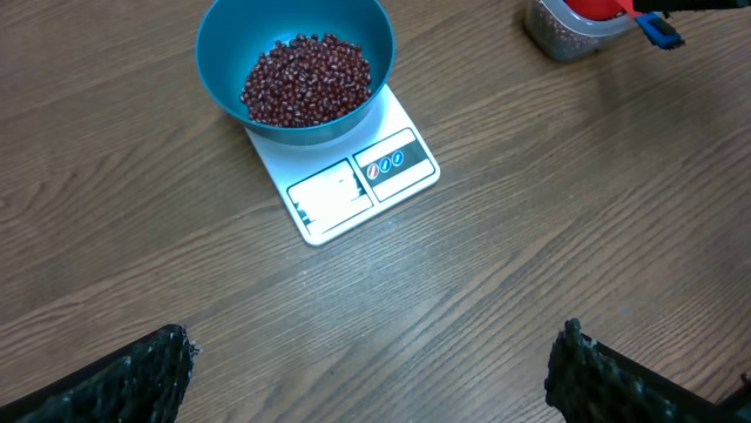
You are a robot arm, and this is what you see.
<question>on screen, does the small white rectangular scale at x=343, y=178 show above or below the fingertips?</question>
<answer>The small white rectangular scale at x=343, y=178 appears above the fingertips in the image.</answer>
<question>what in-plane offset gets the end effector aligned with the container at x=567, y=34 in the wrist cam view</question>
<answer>Correction is 0.201 m to the right and 0.065 m up.</answer>
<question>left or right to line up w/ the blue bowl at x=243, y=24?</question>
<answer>Left, I think.</answer>
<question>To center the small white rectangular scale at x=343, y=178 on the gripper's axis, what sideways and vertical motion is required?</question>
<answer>To line the gripper up with the small white rectangular scale at x=343, y=178 in its own frame, it should move 0.033 m to the left and 0.062 m down.</answer>
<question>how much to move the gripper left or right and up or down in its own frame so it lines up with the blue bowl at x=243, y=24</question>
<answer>The in-plane displacement from the gripper axis to the blue bowl at x=243, y=24 amounts to 0.126 m to the left and 0.074 m up.</answer>
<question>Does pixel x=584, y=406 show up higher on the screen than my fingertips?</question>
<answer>No.</answer>
